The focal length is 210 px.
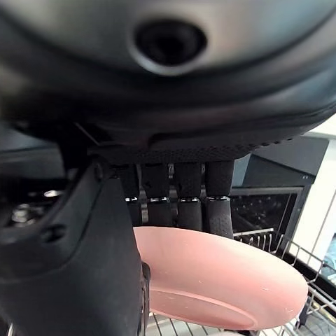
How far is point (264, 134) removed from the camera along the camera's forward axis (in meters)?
0.068

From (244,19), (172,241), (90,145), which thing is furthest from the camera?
(172,241)

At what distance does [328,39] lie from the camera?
4.2 cm

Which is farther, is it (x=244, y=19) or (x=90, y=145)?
(x=90, y=145)

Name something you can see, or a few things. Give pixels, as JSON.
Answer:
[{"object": "pink plate", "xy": [217, 279]}]

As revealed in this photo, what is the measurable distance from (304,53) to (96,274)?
0.072 meters

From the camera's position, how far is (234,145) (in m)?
0.079

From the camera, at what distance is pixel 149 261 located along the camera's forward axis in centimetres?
10.8

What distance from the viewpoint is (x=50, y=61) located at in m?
0.046

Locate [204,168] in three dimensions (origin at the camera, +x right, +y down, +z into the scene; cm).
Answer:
(2.2, 0.0, 12.9)

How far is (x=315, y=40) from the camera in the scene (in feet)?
0.137

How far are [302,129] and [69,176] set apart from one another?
0.230 feet

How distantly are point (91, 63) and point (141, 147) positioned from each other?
0.106 feet

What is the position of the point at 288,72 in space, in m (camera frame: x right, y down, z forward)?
(0.026, -0.021, 0.045)

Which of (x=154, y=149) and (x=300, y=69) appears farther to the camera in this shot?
(x=154, y=149)

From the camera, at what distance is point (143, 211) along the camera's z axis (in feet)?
0.461

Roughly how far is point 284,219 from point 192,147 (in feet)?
1.686

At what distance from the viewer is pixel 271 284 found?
105 mm
